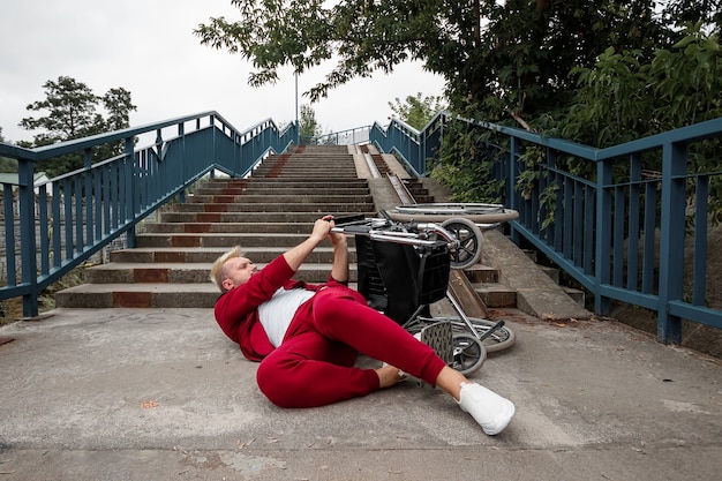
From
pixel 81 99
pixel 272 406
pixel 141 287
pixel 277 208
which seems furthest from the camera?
pixel 81 99

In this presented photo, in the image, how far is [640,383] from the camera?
8.05ft

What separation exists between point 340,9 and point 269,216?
9.95 feet

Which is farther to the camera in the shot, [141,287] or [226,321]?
[141,287]

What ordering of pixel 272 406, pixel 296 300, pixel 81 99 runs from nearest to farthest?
1. pixel 272 406
2. pixel 296 300
3. pixel 81 99

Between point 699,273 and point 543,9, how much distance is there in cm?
377

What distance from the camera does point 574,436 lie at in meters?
1.87

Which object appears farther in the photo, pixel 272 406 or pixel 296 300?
pixel 296 300

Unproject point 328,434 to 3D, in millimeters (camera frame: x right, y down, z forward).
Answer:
(-124, 729, 1908)

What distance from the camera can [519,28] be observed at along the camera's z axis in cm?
564

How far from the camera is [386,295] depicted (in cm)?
264

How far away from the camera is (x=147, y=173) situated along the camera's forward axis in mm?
5777

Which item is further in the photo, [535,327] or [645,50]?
[645,50]

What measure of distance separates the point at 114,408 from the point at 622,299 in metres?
3.23

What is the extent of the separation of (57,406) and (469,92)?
548 centimetres

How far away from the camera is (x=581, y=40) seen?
576 centimetres

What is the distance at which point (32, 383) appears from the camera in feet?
8.19

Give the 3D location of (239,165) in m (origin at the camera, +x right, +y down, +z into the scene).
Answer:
(-2.47, -1.52, 10.30)

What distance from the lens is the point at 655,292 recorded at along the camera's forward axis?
4902 mm

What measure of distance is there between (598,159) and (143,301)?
3855mm

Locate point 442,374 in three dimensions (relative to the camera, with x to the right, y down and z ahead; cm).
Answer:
(32, 53, 201)

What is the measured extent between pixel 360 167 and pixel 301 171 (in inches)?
53.4

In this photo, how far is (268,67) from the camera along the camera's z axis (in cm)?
768
